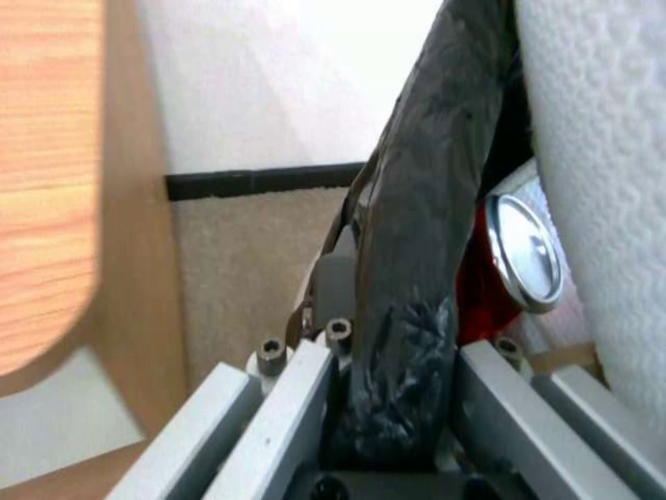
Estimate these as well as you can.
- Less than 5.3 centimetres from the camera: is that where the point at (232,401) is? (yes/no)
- No
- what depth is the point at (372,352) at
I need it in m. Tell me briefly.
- The point at (372,352) has a depth from the camera of 0.077 metres.
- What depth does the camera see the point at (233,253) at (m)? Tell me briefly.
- The point at (233,253) has a depth from the camera of 0.661 metres.
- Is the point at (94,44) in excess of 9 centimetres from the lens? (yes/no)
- Yes
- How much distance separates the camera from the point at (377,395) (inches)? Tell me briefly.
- The point at (377,395) sits 3.0 inches from the camera.
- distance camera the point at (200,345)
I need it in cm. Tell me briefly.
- The depth of the point at (200,345) is 60.1 centimetres.
